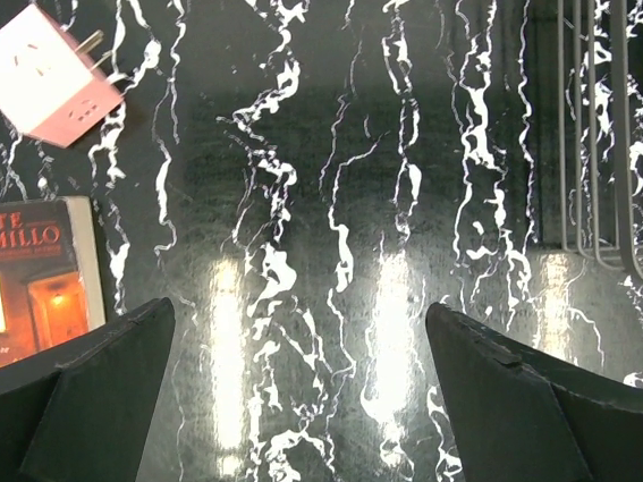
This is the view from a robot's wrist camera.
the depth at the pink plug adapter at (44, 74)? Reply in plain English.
Approximately 10.9 inches.

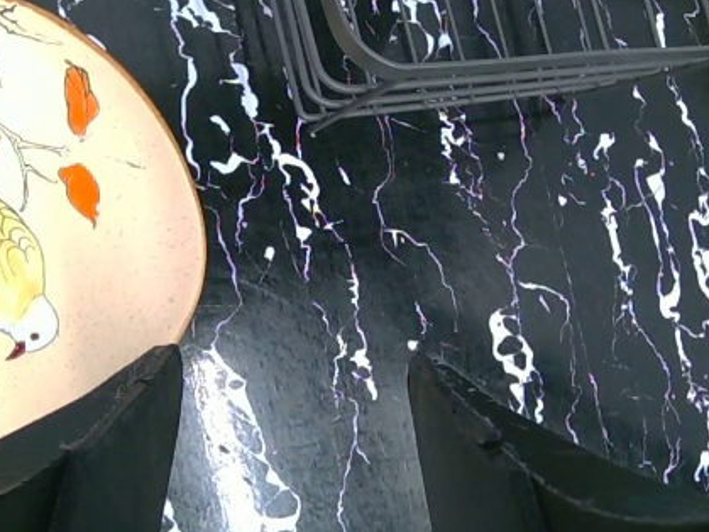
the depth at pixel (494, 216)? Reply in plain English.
Approximately 15.2 inches.

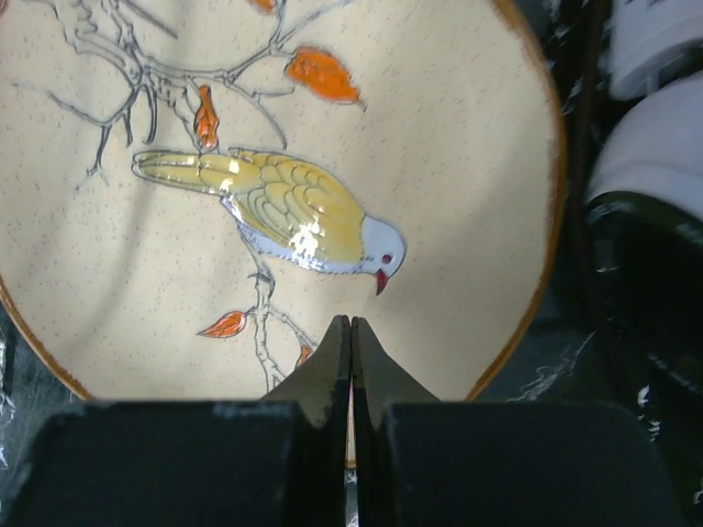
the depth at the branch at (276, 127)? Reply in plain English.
Approximately 5.9 inches.

